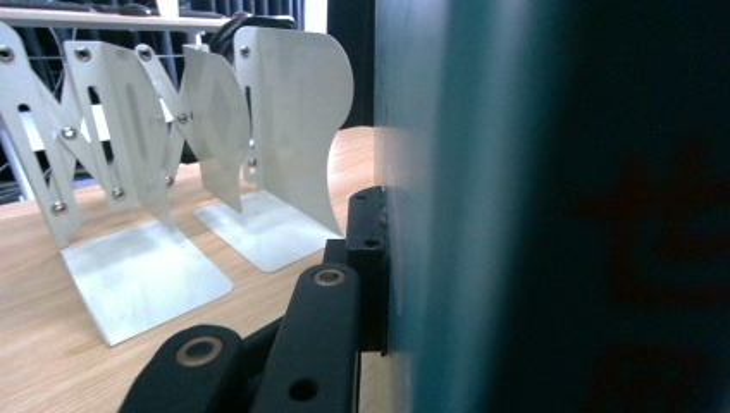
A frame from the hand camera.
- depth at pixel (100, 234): 33 cm.
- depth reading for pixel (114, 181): 32 cm.
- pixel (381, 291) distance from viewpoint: 9 cm.
